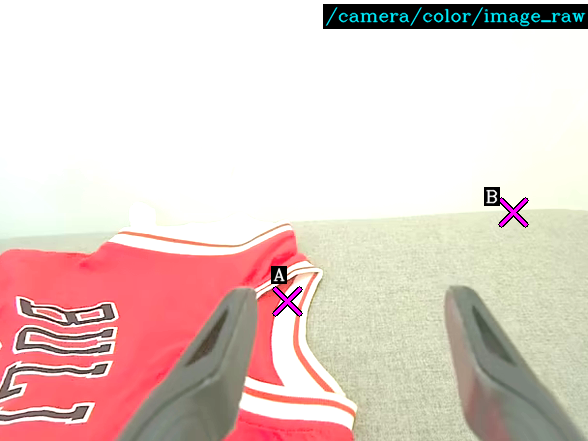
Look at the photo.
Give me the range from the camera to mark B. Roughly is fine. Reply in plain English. Mark B sits about 45 cm away.
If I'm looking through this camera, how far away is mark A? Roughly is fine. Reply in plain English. Somewhere near 33 cm.
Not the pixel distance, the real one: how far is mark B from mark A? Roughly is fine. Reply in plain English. Roughly 26 cm.
